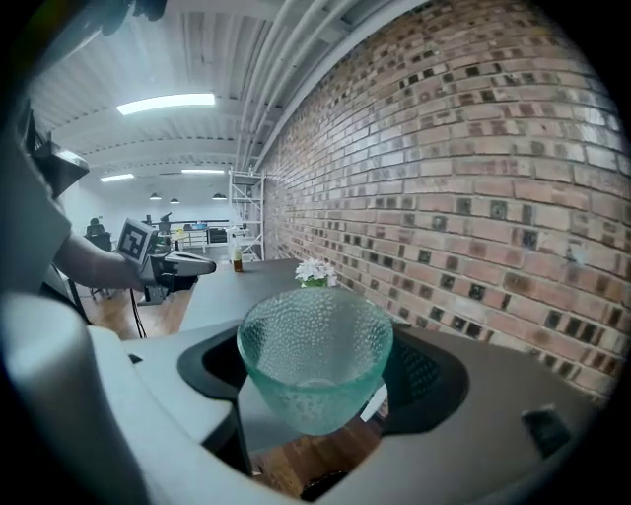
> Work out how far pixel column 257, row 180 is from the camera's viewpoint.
Roughly 263.4 centimetres from the viewpoint.
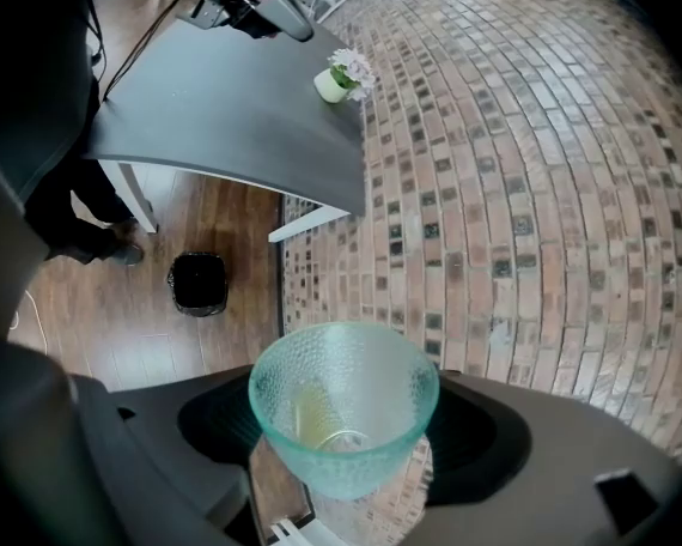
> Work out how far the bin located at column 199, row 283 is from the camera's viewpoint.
Roughly 77.5 centimetres from the viewpoint.
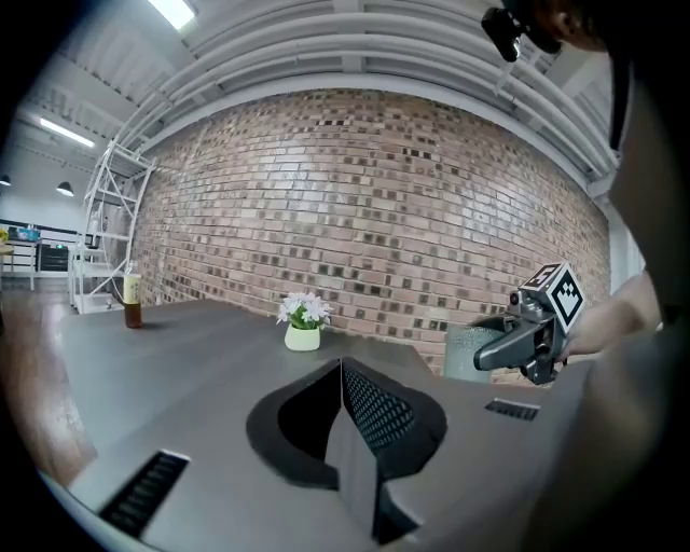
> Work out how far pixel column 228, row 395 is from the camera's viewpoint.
Roughly 24.7 centimetres from the viewpoint.
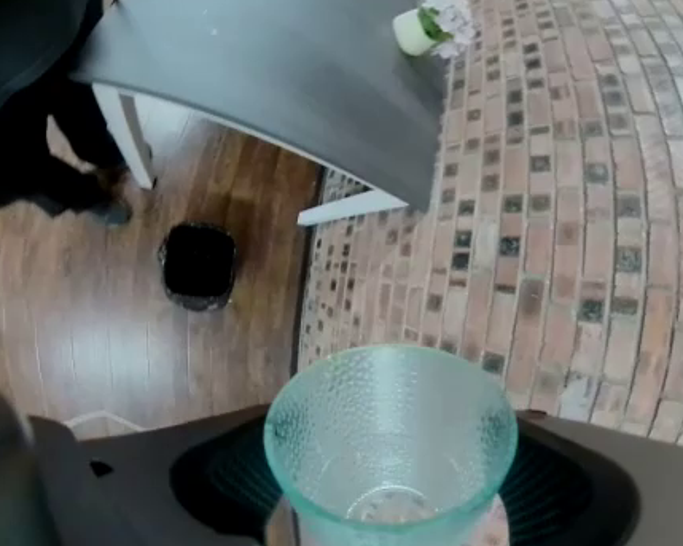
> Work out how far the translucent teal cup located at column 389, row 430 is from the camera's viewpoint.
Roughly 9.1 centimetres from the viewpoint.
